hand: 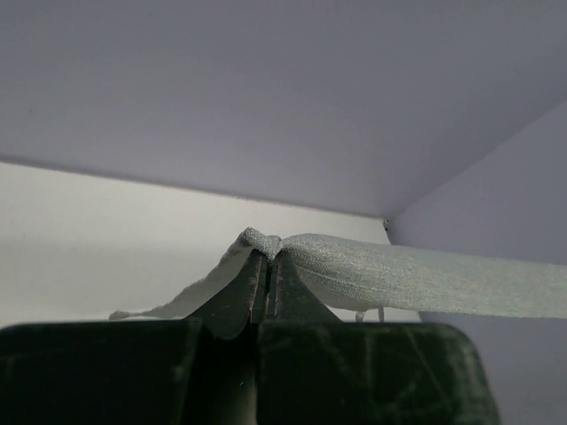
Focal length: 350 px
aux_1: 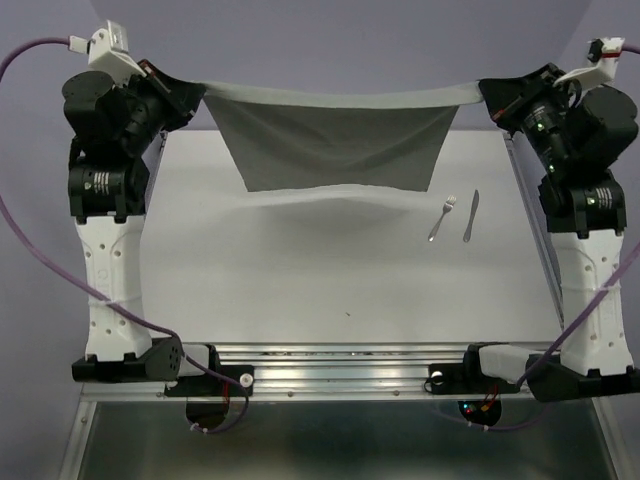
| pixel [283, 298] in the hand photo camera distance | 9.0 centimetres. |
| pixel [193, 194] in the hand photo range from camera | 78.5 centimetres. |
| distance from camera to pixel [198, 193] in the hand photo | 79.4 centimetres. |
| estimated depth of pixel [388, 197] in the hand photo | 100.8 centimetres. |
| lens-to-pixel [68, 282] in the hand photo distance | 55.7 centimetres. |
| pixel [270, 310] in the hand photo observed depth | 8.4 centimetres. |
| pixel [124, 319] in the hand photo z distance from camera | 56.6 centimetres. |
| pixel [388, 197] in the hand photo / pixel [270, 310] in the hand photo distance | 97.6 centimetres. |
